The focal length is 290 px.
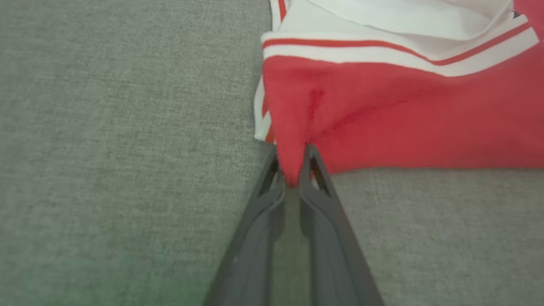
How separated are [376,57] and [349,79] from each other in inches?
0.75

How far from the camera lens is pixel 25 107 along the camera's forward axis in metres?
0.109

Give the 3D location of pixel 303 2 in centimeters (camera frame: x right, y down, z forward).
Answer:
(1.7, -8.3, 15.4)

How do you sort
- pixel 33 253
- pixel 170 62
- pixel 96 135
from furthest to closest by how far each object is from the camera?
pixel 170 62, pixel 96 135, pixel 33 253

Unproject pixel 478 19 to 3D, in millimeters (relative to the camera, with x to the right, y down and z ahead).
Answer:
(111, -72, 144)

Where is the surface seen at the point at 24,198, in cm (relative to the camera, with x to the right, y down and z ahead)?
(-7.9, 1.5, 9.4)

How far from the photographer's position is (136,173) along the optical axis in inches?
4.07

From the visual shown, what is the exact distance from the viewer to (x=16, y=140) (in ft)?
0.336

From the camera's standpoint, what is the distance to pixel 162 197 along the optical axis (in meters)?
0.101

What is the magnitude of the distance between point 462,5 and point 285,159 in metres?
0.137

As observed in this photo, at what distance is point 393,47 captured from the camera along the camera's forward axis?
0.129m

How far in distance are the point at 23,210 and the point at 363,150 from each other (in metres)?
0.120

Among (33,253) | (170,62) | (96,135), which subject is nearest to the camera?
(33,253)

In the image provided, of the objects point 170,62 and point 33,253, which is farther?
point 170,62

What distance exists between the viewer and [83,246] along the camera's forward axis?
91 millimetres

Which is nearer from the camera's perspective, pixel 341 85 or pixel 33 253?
pixel 33 253

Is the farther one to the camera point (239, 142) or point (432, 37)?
point (432, 37)

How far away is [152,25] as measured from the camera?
0.461 ft

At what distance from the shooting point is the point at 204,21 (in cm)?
14.8

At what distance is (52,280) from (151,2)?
0.132 m

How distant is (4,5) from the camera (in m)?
0.133

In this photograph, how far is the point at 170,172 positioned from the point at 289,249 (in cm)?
5.0

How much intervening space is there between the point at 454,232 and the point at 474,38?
102 millimetres
